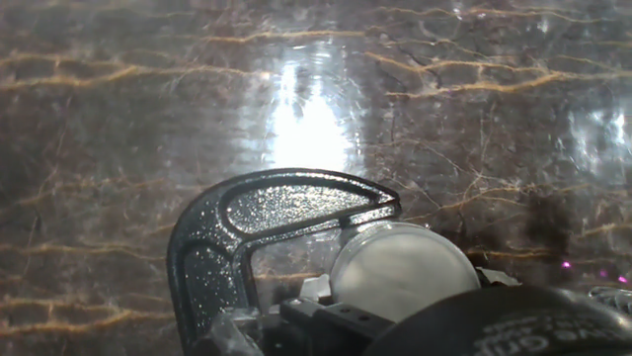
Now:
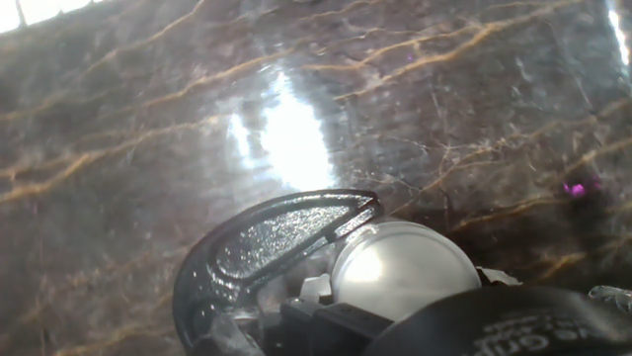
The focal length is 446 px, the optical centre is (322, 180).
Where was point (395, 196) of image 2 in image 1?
[414, 204]
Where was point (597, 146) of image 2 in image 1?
[619, 220]
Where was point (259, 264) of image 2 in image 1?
[266, 225]
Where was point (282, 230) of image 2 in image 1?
[298, 201]
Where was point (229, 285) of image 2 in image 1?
[232, 235]
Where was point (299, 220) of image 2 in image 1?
[318, 196]
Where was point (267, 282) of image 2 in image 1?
[267, 244]
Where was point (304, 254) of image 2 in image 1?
[313, 230]
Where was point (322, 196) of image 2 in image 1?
[347, 180]
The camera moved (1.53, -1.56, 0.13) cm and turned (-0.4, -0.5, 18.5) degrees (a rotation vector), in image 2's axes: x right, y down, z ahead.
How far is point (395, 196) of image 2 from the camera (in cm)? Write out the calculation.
Same point in image 1: (414, 204)
Lens distortion: small
Without the rotation = (414, 204) rotated by (0.4, 0.5, -18.5) degrees = (420, 170)
Disparity in y = 170 - 196 = -26 px
Pixels from centre = 170 - 180 = -10 px
Depth = (focal length × move down - pixels from centre × move ahead) / disparity = (446 × (-1.56) - (-10) × 0.13) / (-26) = (-695.76 - (-1.3)) / (-26) = -694.46 / (-26) = 26.7 cm
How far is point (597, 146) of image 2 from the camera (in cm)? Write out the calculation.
Same point in image 1: (619, 220)
Lens distortion: small
Without the rotation = (619, 220) rotated by (0.4, 0.5, -18.5) degrees = (621, 120)
Disparity in y = 120 - 146 = -26 px
Pixels from centre = 120 - 180 = -60 px
Depth = (focal length × move down - pixels from centre × move ahead) / disparity = (446 × (-1.56) - (-60) × 0.13) / (-26) = (-695.76 - (-7.8)) / (-26) = -687.96 / (-26) = 26.5 cm
